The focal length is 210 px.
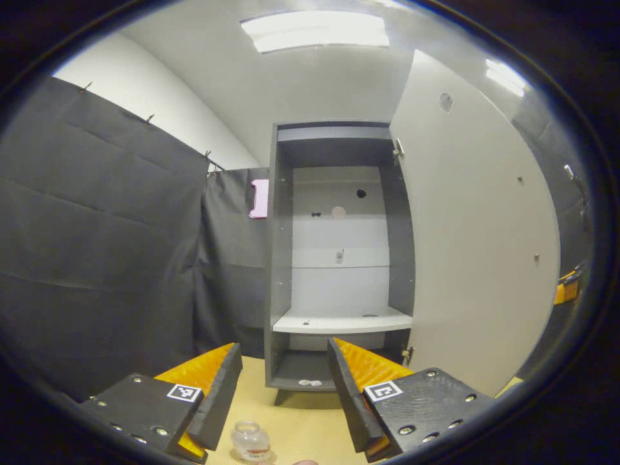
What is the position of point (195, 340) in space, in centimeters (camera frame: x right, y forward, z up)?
(-68.5, 97.2, -77.4)

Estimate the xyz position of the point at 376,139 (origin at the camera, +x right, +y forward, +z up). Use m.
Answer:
(0.220, 0.566, 0.326)

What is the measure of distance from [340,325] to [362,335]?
30.0 centimetres

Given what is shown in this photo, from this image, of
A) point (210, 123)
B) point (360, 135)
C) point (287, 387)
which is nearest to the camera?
point (287, 387)

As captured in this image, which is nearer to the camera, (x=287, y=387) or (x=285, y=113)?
(x=287, y=387)

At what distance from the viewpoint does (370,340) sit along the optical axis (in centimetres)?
67.1

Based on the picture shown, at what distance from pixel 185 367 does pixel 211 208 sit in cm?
134.0

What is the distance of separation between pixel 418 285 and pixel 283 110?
8.700ft

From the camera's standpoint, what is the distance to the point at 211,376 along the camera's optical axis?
80 millimetres

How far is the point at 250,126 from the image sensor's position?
8.131ft

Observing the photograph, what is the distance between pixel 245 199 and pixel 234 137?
190.3cm

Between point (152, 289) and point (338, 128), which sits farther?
point (152, 289)

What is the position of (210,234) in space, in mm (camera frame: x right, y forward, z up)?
(-619, 1178, -9)

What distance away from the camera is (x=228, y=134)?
2389 mm

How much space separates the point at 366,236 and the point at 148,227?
3.508 feet

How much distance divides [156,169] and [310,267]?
1084mm

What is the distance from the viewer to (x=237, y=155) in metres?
2.591

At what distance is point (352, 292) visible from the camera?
0.716m

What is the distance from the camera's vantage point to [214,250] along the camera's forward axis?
45.16 inches

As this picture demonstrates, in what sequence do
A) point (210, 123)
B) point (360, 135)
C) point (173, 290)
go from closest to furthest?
1. point (360, 135)
2. point (173, 290)
3. point (210, 123)

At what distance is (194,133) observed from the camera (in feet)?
5.691

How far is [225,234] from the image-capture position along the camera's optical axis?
1.188 meters

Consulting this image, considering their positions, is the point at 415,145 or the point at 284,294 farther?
the point at 284,294
